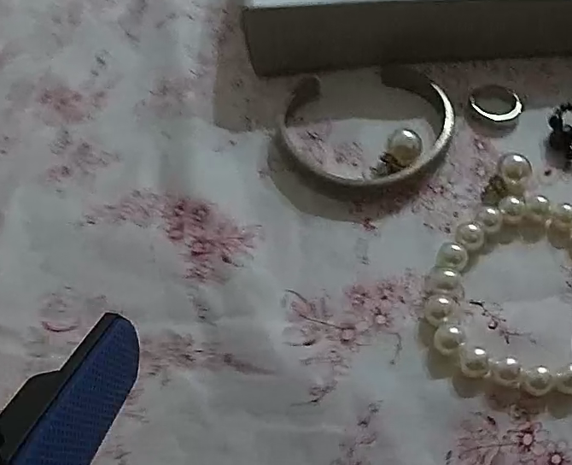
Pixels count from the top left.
depth excess of the point at (562,146) over the point at (328,356): 2.7 cm.
farther from viewpoint the point at (227,268) vs the point at (292,103): The point at (292,103).
camera-to-point at (157,134) distance: 20.7 cm.
range the point at (562,146) to the point at (543,19): 6.0 cm.
the point at (342,79) z-depth: 21.3 cm.
the point at (543,19) distance from viewpoint: 18.9 cm.
